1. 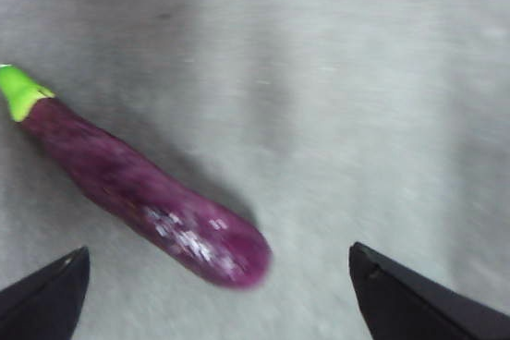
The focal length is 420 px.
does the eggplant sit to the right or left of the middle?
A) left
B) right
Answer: A) left
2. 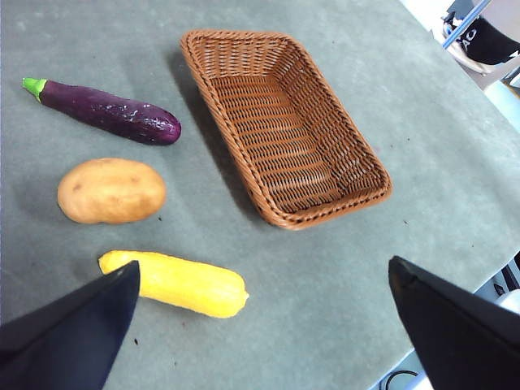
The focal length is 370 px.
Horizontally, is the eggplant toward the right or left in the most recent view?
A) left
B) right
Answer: A) left
